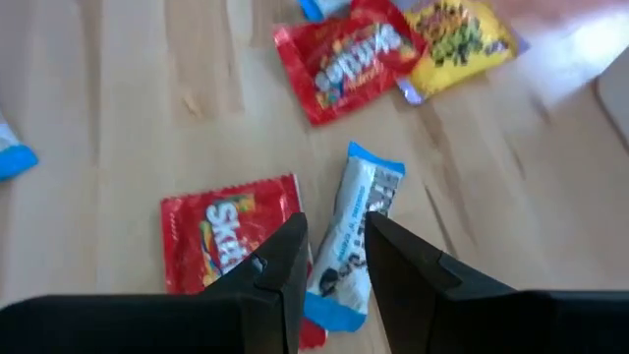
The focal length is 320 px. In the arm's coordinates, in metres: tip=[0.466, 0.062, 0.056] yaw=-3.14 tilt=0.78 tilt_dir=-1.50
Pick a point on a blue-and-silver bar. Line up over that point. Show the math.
Blue-and-silver bar: at (363, 197)
Where the gripper would land: (341, 250)
Offset right in the picture ≈ 0.011 m
Offset up in the picture ≈ 0.025 m
Picture right, in the arm's axes = (cos(yaw), sin(yaw)) = (cos(-3.14), sin(-3.14)) = (-1.000, -0.002)
Picture up, in the arm's axes = (-sin(yaw), cos(yaw)) = (0.002, -1.000)
Move = offset right × picture right + offset up × picture up = 0.011 × (-1.000, -0.002) + 0.025 × (0.002, -1.000) = (-0.011, -0.025) m
New position = tip + move = (0.466, 0.062) + (-0.011, -0.025) = (0.455, 0.037) m
Distance to move = √((-0.011)² + (-0.025)²) = 0.027 m
Already lined up (within 0.02 m)? 0.027 ≥ 0.02, so no
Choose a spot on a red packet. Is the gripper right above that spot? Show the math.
Red packet: at (231, 236)
Where the gripper would land: (341, 250)
Offset right in the picture ≈ -0.053 m
Offset up in the picture ≈ 0.008 m
Picture right, in the arm's axes = (cos(yaw), sin(yaw)) = (cos(-3.14), sin(-3.14)) = (-1.000, -0.002)
Picture up, in the arm's axes = (-sin(yaw), cos(yaw)) = (0.002, -1.000)
Move = offset right × picture right + offset up × picture up = -0.053 × (-1.000, -0.002) + 0.008 × (0.002, -1.000) = (0.053, -0.008) m
New position = tip + move = (0.466, 0.062) + (0.053, -0.008) = (0.519, 0.054) m
Distance to move = √(0.053² + (-0.008)²) = 0.054 m
Lined up (within 0.02 m)? 0.054 ≥ 0.02, so no
